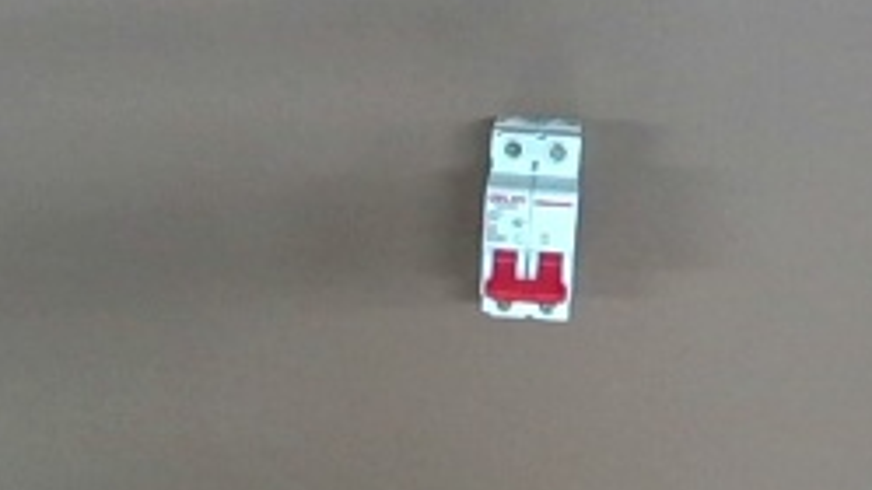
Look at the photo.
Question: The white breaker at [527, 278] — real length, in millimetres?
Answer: 77 millimetres

